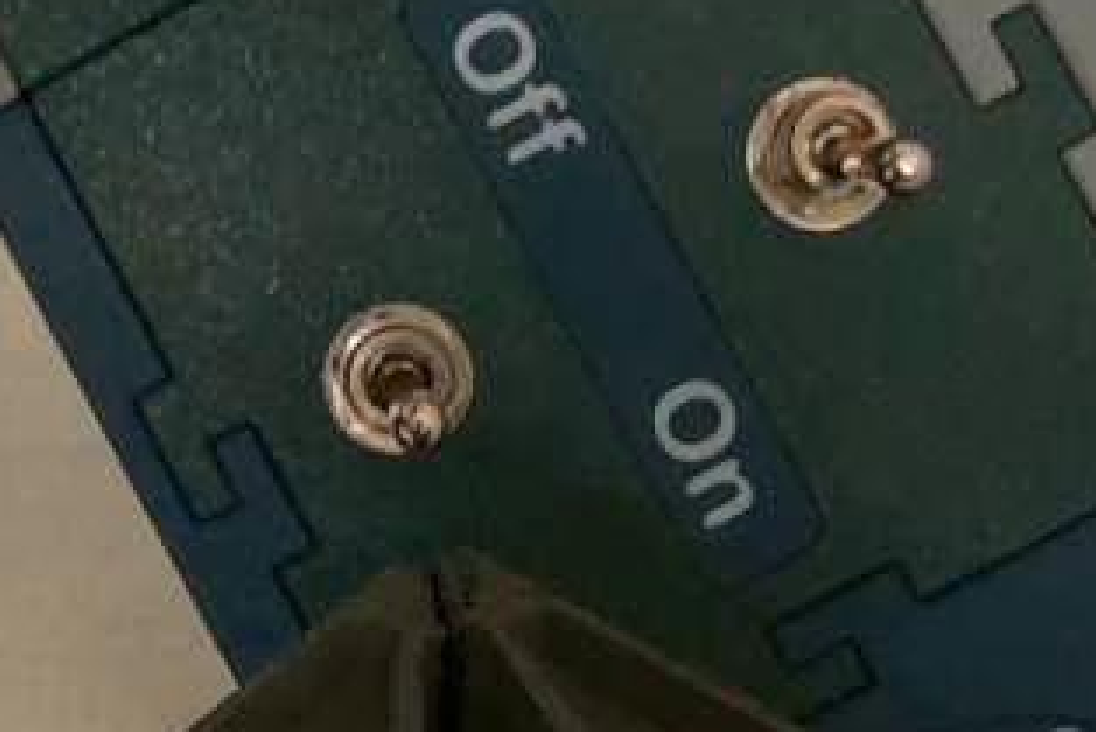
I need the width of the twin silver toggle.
1.6 centimetres

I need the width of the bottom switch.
1.7 centimetres

